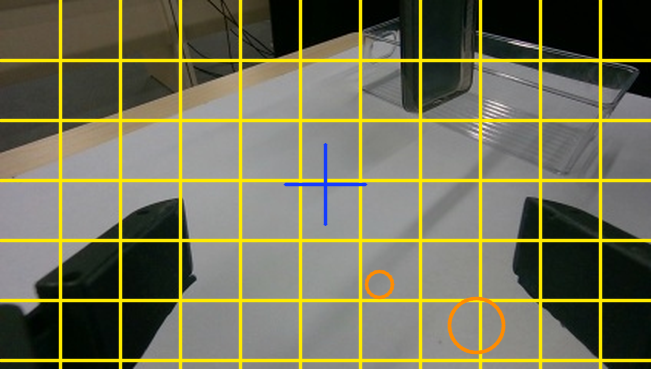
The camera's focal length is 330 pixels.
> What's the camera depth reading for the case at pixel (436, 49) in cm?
21.4 cm
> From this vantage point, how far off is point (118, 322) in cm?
6.1 cm
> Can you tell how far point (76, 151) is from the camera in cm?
35.8 cm
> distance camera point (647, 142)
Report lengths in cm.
34.9 cm
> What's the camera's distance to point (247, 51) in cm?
189.7 cm
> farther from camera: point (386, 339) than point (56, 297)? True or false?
true
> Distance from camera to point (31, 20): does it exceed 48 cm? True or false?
true
